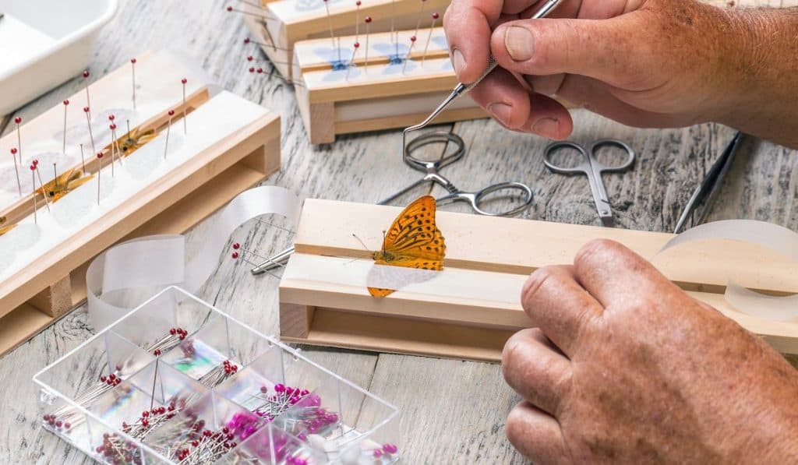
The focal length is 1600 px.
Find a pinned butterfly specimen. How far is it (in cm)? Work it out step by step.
Location: (411, 241)
Edge pixels: (379, 296), (434, 199)
Size in pixels = sqrt((434 - 379)**2 + (296 - 199)**2) = 112 px
Physical size ~ 5.1 cm
Depth = focal length * physical size / size in pixels = 1600 * 5.1 / 112 = 72.9 cm
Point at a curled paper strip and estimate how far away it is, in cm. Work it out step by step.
Location: (171, 259)
Edge pixels: (88, 301), (292, 194)
Size in pixels = sqrt((292 - 88)**2 + (301 - 194)**2) = 230 px
Physical size ~ 10.8 cm
Depth = focal length * physical size / size in pixels = 1600 * 10.8 / 230 = 75.1 cm
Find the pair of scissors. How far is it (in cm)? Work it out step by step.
Location: (440, 180)
Edge pixels: (252, 271), (527, 185)
Size in pixels = sqrt((527 - 252)**2 + (271 - 185)**2) = 288 px
Physical size ~ 14.6 cm
Depth = focal length * physical size / size in pixels = 1600 * 14.6 / 288 = 81.1 cm
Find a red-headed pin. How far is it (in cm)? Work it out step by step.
Location: (185, 105)
Edge pixels: (184, 77), (185, 133)
Size in pixels = sqrt((185 - 184)**2 + (133 - 77)**2) = 56 px
Physical size ~ 2.8 cm
Depth = focal length * physical size / size in pixels = 1600 * 2.8 / 56 = 80.0 cm
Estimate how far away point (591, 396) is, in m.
0.629
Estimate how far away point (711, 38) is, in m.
0.735
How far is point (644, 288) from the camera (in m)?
0.635
